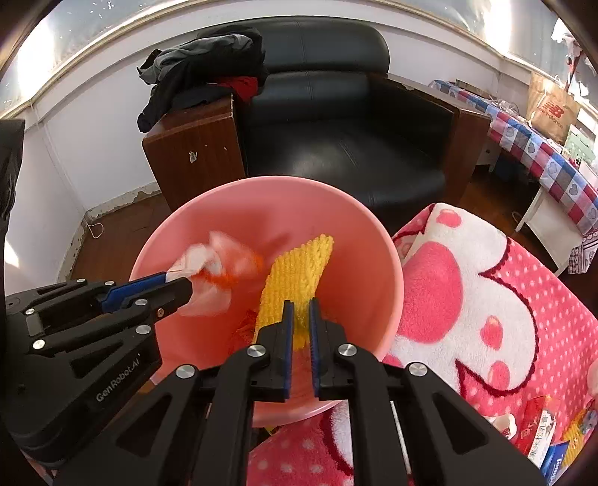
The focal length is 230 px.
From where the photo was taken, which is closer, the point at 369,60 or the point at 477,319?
the point at 477,319

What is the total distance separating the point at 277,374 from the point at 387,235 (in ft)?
0.462

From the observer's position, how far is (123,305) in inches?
3.65

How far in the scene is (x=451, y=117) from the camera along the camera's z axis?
0.444m

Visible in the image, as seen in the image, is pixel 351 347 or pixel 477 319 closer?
pixel 351 347

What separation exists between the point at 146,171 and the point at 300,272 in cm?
132.1

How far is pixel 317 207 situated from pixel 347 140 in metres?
0.545

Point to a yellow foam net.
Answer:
(295, 269)

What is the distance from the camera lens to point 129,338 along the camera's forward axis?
0.222 ft

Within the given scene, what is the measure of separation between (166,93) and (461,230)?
660 mm

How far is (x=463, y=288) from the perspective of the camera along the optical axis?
16.8 cm

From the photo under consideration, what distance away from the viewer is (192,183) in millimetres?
414

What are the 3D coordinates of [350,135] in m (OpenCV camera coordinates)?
(0.168, -0.371, 0.695)

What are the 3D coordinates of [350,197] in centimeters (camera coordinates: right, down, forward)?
(4.7, -4.5, 20.7)

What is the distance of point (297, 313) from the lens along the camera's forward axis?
128 millimetres

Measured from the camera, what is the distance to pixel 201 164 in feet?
1.278

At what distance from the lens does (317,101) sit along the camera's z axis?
2.437 feet

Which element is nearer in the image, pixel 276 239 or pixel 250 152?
pixel 276 239
